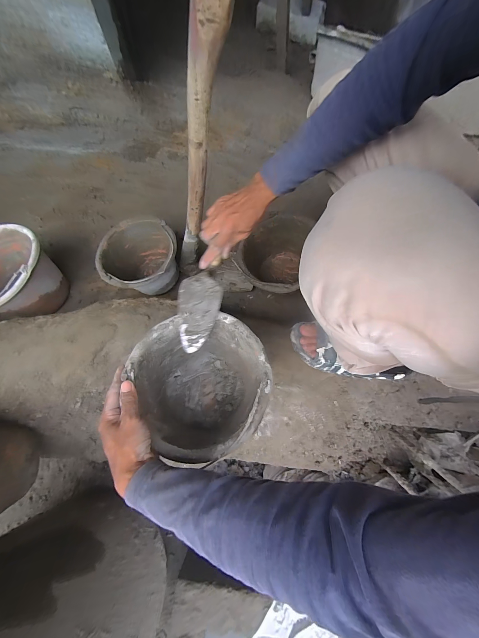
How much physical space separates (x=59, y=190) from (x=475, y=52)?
4.311ft

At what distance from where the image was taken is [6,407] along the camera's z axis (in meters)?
0.58

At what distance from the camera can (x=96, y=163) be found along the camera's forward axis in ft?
3.49

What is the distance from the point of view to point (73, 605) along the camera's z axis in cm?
41.5

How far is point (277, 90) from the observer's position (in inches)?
35.78

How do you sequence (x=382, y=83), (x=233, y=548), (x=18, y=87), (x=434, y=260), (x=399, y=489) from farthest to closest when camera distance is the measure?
(x=18, y=87), (x=399, y=489), (x=382, y=83), (x=233, y=548), (x=434, y=260)

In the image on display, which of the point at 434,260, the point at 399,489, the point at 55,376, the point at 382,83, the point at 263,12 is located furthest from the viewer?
the point at 263,12

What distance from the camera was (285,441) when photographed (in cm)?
72.2

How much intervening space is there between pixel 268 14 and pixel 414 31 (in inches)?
67.40

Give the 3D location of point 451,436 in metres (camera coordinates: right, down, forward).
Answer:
(0.587, 0.326, 0.674)

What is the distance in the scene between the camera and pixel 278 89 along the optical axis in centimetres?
90.8

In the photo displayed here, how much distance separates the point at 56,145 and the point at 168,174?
1.708 ft

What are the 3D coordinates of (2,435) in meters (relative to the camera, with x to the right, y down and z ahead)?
(-0.501, 0.246, 0.516)

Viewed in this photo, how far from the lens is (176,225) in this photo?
93.5 centimetres

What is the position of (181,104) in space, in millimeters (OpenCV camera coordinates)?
(-228, -847, 963)

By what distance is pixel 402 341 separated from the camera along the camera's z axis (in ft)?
0.69

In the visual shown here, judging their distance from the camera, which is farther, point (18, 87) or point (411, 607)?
point (18, 87)

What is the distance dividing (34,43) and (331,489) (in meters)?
1.41

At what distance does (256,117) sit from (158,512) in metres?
1.20

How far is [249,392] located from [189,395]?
0.552ft

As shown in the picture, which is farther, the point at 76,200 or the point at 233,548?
the point at 76,200

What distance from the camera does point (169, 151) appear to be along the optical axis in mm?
1010
